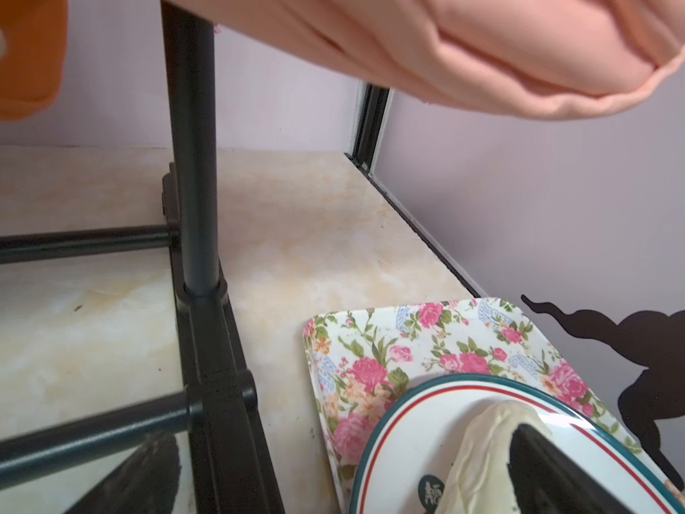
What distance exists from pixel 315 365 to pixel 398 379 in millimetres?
65

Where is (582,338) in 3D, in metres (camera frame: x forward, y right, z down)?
(0.343, 0.243, 0.077)

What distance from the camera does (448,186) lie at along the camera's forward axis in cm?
48.8

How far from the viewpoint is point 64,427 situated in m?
0.179

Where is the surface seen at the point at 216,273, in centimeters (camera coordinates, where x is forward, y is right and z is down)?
(23.2, -8.6, 1.1)

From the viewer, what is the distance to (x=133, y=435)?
185mm

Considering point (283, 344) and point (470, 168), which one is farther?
point (470, 168)

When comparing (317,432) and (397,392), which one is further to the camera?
(397,392)

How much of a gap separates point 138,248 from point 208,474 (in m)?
0.212

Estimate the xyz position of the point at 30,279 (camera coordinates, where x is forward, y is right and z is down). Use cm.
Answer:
(26.4, -24.3, 1.6)

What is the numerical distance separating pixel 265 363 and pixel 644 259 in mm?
330

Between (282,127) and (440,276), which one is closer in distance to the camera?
(440,276)

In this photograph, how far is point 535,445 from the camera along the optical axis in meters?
0.088

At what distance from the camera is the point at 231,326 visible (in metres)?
0.241

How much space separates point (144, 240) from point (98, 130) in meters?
0.280

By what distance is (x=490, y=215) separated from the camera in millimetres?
428

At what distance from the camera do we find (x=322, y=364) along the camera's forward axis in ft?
0.840

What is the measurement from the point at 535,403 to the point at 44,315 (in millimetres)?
357

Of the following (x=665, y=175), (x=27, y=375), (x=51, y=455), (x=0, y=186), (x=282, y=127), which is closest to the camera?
(x=51, y=455)

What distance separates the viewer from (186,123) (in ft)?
0.568

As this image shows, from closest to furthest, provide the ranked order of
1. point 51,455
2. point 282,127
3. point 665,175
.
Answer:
point 51,455 → point 665,175 → point 282,127

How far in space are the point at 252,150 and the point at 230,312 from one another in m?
0.406

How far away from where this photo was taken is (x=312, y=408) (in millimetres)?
230
